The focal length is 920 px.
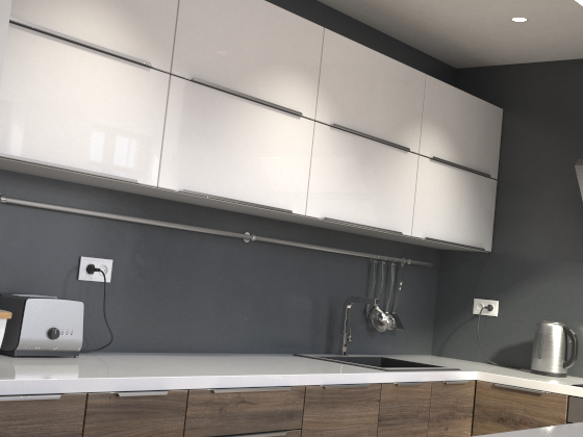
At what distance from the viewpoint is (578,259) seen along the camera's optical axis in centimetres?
475

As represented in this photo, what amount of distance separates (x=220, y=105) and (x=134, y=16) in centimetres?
49

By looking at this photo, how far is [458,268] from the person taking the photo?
5.18 metres

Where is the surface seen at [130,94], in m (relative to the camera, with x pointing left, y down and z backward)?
(0.53, -0.41, -3.05)

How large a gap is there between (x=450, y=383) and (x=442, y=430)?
210 millimetres

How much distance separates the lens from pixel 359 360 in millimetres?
4440

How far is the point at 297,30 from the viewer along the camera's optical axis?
3704 millimetres

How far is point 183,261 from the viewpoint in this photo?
146 inches

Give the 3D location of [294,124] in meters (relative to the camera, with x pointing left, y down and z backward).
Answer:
(-0.01, -0.38, -3.71)

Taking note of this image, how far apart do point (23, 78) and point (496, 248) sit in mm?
3062

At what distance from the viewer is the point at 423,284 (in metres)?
5.13

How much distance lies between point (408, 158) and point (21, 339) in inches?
84.1

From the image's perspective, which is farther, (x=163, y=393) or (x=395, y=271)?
(x=395, y=271)

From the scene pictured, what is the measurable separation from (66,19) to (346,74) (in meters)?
1.47

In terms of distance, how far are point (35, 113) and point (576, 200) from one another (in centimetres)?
303

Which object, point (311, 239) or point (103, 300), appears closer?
point (103, 300)

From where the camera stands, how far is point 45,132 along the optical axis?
9.17 ft

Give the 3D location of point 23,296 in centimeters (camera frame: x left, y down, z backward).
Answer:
(89, 26, -307)

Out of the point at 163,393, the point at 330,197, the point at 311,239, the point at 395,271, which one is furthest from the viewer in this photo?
the point at 395,271

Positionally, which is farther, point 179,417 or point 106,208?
point 106,208

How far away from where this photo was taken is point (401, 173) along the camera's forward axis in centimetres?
434

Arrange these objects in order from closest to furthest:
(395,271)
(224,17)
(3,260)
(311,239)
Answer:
1. (3,260)
2. (224,17)
3. (311,239)
4. (395,271)

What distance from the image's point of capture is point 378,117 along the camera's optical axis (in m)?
4.17
